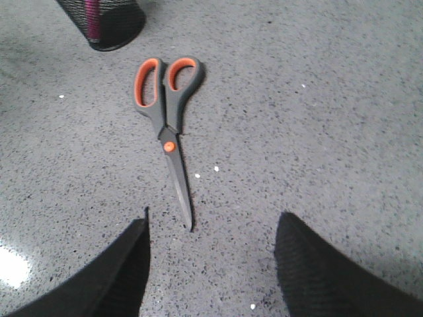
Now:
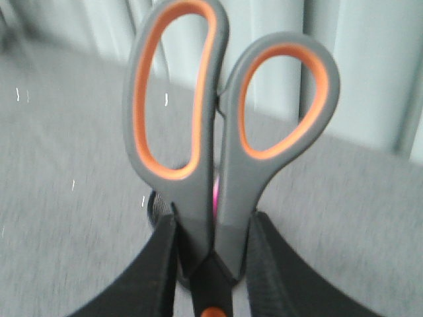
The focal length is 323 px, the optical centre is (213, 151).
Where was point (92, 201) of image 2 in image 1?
[19, 32]
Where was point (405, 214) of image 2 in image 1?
out of view
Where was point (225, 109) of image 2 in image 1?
moved
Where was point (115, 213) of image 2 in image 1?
[39, 31]
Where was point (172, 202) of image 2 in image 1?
moved
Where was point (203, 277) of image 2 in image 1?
moved
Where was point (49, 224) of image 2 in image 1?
out of view
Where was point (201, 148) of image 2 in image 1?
moved
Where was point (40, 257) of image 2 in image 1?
out of view
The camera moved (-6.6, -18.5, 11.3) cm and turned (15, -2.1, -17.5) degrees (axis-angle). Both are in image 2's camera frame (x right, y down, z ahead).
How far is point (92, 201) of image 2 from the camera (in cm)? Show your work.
In image 1: (19, 32)
Lens distortion: small
With the camera's turn undone = (19, 32) rotated by (-15, 2.1, 17.5) degrees = (77, 76)
Parallax in y = 76 − 201 = -125 px
Pixels from centre = 76 − 151 = -75 px
Depth = (focal length × move down − pixels from centre × move ahead) ÷ parallax = (323 × (-18.5) − (-75) × 11.3) ÷ (-125) = (-5975.5 − (-847.5)) ÷ (-125) = -5128 ÷ (-125) = 41.0 cm
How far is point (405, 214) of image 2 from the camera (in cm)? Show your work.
In image 1: out of view, so can't triangulate
Estimated depth ≈ 35.9 cm
